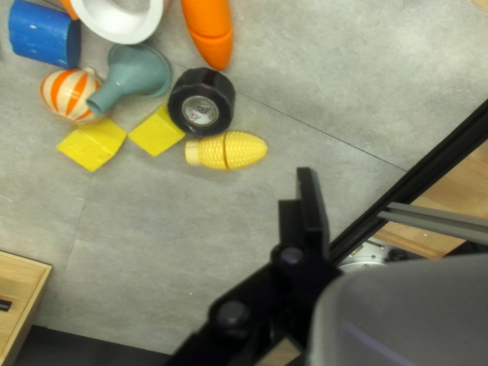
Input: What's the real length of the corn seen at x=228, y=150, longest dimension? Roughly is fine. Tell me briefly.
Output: I'd guess 3 inches.
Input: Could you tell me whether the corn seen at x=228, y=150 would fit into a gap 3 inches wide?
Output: yes
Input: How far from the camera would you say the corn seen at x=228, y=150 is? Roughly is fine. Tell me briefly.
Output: Somewhere near 14 inches.
